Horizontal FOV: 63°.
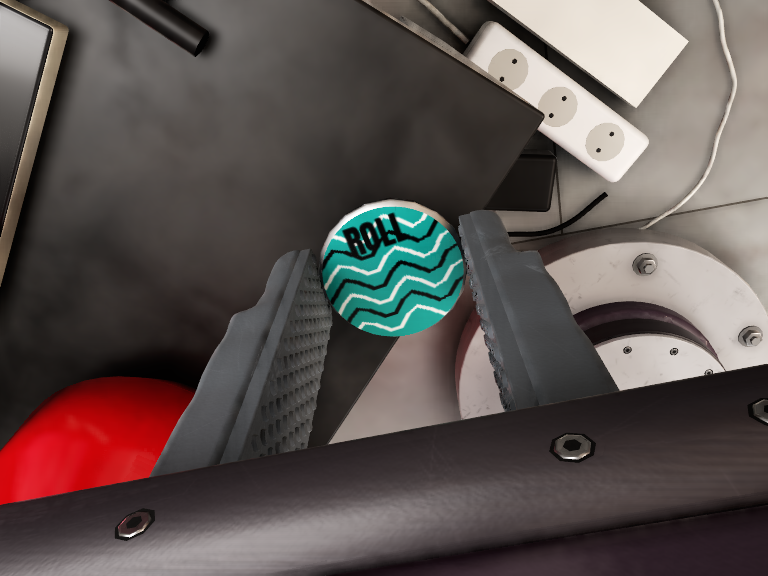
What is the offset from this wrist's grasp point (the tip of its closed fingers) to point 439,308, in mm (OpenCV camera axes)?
(14, 12, -1)

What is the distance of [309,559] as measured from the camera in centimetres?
6.1

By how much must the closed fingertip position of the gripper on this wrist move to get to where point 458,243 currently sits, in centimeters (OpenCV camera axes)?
(1.9, -0.7, -0.8)

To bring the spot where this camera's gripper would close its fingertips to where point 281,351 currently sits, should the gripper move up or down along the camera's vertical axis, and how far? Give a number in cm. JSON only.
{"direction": "down", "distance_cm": 1.9}

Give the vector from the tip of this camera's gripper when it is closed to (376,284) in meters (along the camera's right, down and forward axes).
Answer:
(-0.005, 0.005, -0.004)

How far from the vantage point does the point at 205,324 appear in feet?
0.77

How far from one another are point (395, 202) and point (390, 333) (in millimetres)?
41

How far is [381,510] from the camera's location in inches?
2.56

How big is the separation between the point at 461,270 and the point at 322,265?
0.04 meters

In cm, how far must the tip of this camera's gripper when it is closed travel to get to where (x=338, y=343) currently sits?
6.2

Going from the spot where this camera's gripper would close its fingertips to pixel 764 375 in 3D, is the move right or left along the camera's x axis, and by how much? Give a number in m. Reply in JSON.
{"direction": "right", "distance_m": 0.040}

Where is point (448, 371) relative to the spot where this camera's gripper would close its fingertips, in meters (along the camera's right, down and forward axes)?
(0.077, 0.109, 0.581)

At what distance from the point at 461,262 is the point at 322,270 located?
4.0 cm

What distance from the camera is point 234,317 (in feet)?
0.49

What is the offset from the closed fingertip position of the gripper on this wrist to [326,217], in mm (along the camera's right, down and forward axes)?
(-23, -19, 31)

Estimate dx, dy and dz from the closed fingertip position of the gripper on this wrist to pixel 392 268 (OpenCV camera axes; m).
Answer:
(0.000, 0.000, -0.006)

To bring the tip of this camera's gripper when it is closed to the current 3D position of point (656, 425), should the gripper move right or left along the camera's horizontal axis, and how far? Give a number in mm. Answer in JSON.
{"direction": "right", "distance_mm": 26}

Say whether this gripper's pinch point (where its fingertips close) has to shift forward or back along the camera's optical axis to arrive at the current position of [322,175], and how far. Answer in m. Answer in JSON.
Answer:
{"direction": "forward", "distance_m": 0.025}

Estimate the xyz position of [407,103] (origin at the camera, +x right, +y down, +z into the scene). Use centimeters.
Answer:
(0.8, -5.9, 20.1)

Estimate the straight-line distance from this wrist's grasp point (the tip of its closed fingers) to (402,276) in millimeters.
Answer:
6
